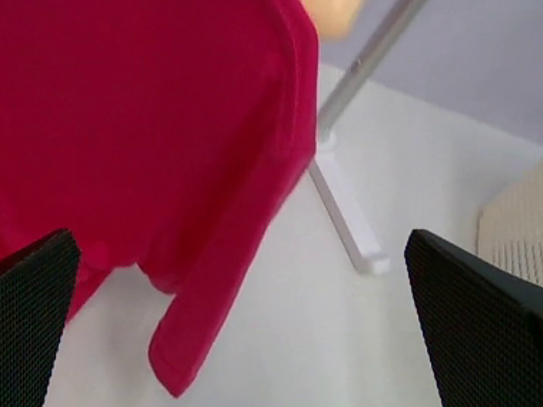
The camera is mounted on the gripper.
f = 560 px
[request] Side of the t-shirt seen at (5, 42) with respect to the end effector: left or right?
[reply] left
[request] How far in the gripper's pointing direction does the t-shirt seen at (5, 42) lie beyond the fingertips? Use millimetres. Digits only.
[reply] 189
